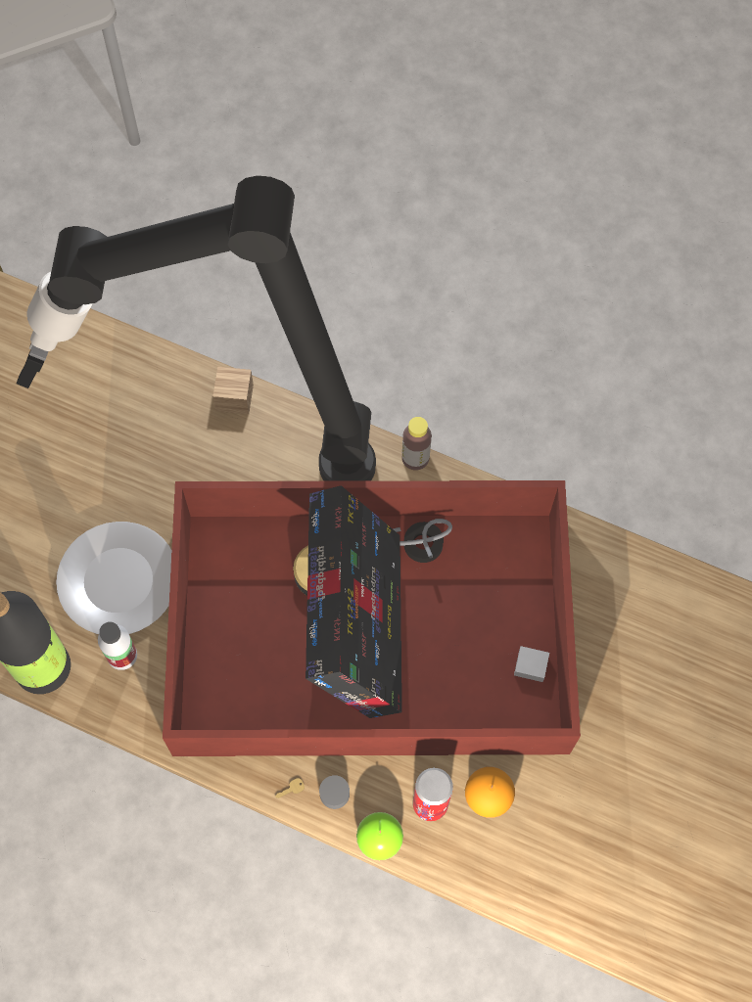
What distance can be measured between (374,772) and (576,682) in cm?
33.4

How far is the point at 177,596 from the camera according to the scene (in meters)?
2.190

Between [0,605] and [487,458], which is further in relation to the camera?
[487,458]

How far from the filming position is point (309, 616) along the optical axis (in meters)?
2.092

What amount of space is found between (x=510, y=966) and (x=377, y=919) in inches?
10.89

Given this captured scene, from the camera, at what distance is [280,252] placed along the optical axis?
5.685 ft

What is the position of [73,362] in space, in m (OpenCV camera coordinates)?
(-0.508, -0.233, 2.466)

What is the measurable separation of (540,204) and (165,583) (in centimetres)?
167.9

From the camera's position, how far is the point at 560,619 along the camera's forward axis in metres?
2.232

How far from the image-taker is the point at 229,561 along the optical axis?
2330 mm

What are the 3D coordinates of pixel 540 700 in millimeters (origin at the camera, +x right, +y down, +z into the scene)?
(253, 305, 2248)

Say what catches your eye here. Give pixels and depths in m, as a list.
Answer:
- bottle (416, 444): 2.311 m
- cube (233, 390): 2.387 m

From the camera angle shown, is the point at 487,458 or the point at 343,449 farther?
the point at 487,458

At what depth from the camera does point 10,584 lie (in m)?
2.316

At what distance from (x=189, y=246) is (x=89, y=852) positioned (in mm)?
1601

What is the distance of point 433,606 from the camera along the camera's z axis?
2304 millimetres

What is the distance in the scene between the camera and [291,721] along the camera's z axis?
2.232 meters

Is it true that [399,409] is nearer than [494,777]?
No
